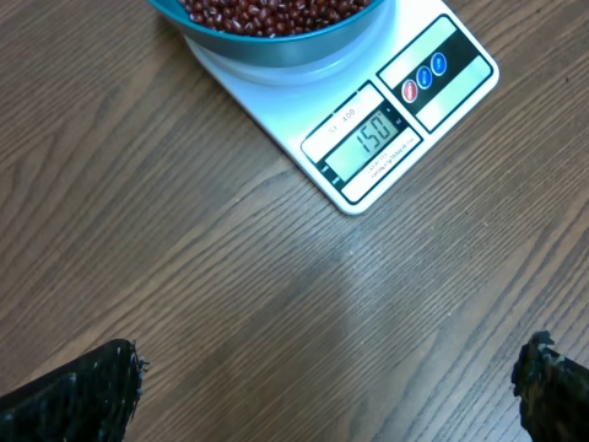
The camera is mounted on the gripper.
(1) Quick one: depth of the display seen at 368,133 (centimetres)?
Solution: Roughly 26.4 centimetres.
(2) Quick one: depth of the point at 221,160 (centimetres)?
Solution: Roughly 28.9 centimetres.
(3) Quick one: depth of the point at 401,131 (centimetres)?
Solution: Roughly 26.4 centimetres.
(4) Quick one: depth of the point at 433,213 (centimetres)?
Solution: Roughly 27.4 centimetres.
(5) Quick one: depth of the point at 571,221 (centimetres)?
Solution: Roughly 26.6 centimetres.
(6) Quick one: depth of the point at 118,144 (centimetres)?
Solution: Roughly 29.6 centimetres.
